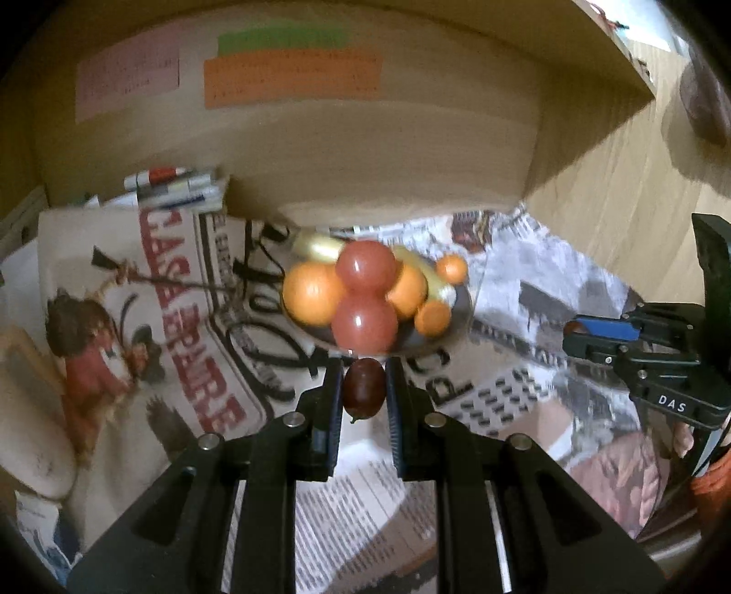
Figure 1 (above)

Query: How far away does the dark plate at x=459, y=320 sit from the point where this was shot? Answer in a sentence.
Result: The estimated depth of the dark plate at x=459, y=320 from the camera is 24.9 cm.
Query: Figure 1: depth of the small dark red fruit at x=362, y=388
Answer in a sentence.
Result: The camera is separated from the small dark red fruit at x=362, y=388 by 11.2 cm.
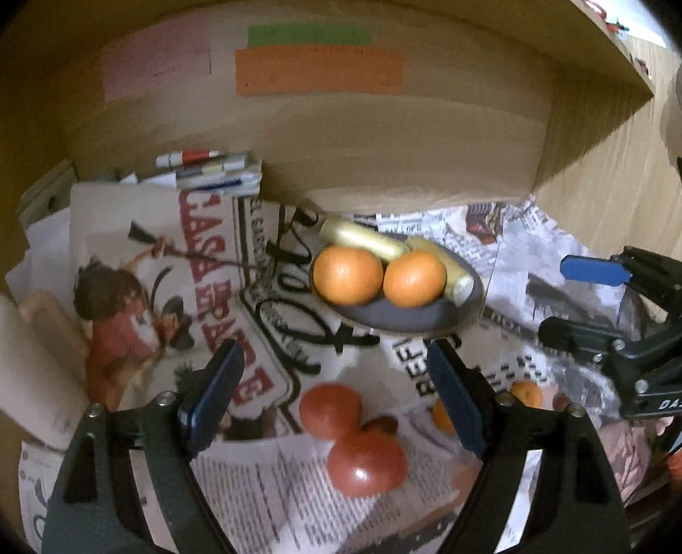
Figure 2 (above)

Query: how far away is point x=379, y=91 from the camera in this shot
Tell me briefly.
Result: The depth at point x=379, y=91 is 28.7 cm.
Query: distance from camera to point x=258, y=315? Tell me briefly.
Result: Along the camera's viewing axis, point x=258, y=315 is 26.4 cm out.
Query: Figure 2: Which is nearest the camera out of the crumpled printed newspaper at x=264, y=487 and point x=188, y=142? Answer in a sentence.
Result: In the depth comparison of the crumpled printed newspaper at x=264, y=487 and point x=188, y=142, the closer one is the crumpled printed newspaper at x=264, y=487.
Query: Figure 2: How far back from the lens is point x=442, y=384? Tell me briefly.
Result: The distance between the lens and point x=442, y=384 is 9.6 cm.
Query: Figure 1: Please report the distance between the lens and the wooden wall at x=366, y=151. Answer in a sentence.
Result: The distance from the camera to the wooden wall at x=366, y=151 is 32.6 cm.
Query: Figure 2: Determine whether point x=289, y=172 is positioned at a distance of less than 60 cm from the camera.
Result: yep
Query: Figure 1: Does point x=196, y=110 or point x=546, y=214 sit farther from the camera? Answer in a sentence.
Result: Measured from the camera, the farther of point x=196, y=110 and point x=546, y=214 is point x=546, y=214.
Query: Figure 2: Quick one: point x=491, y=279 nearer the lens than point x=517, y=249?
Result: yep
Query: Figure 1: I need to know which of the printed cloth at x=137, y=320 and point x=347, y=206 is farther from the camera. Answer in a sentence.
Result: Of the printed cloth at x=137, y=320 and point x=347, y=206, the camera is farther from point x=347, y=206.
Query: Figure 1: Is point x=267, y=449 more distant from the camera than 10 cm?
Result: nope
